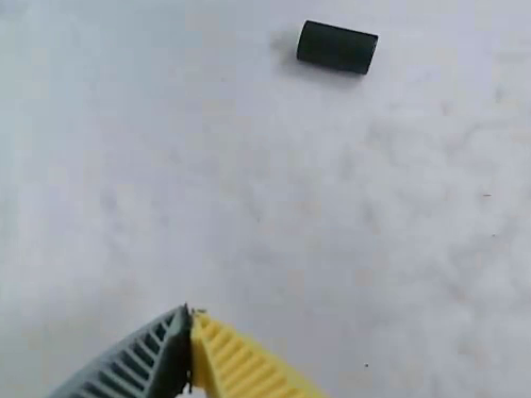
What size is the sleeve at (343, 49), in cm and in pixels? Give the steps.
Physical size ≈ 3.3 cm
Edges: (298, 40), (373, 56)
Apparent size = √((373 − 298)² + (56 − 40)²) = 77 px
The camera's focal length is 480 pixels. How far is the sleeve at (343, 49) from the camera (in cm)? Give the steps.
Depth = focal length × physical size ÷ apparent size = 480 × 3.3 ÷ 77 = 20.6 cm
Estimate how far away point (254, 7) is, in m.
0.229
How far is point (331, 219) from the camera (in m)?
0.185
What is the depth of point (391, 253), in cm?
17.9
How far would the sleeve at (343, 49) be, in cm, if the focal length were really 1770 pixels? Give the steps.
Depth = focal length × physical size ÷ apparent size = 1770 × 3.3 ÷ 77 = 75.9 cm
